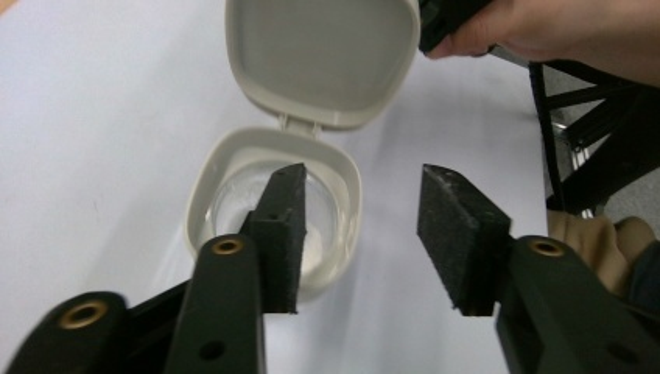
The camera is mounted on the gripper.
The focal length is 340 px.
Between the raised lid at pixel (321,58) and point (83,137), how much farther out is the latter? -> 10.7 centimeters
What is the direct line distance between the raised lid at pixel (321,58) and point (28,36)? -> 29.0 centimeters
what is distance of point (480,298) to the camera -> 8.0 centimeters
